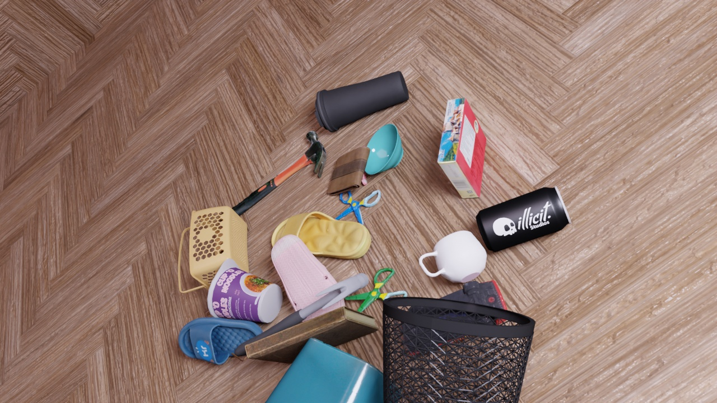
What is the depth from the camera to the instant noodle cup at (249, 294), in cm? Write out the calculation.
Opposite edges: (208, 291), (282, 291)
True size across the line of sight ≈ 16.0 cm
Size in pixels = 282 - 208 = 74 px
Focal length ≈ 510 px
Distance from the camera = focal length * true size / size in pixels = 510 * 16.0 / 74 = 110.3 cm
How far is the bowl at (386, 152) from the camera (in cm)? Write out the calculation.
Opposite edges: (384, 125), (384, 171)
True size across the line of sight ≈ 10.3 cm
Size in pixels = 171 - 125 = 46 px
Distance from the camera = focal length * true size / size in pixels = 510 * 10.3 / 46 = 114.2 cm
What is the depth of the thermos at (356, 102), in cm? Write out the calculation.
Opposite edges: (315, 114), (408, 90)
True size across the line of sight ≈ 23.3 cm
Size in pixels = sqrt((408 - 315)^2 + (114 - 90)^2) = 96 px
Distance from the camera = focal length * true size / size in pixels = 510 * 23.3 / 96 = 123.8 cm
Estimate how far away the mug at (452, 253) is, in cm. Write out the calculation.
Opposite edges: (419, 257), (487, 257)
True size across the line of sight ≈ 12.1 cm
Size in pixels = 487 - 419 = 68 px
Distance from the camera = focal length * true size / size in pixels = 510 * 12.1 / 68 = 90.8 cm
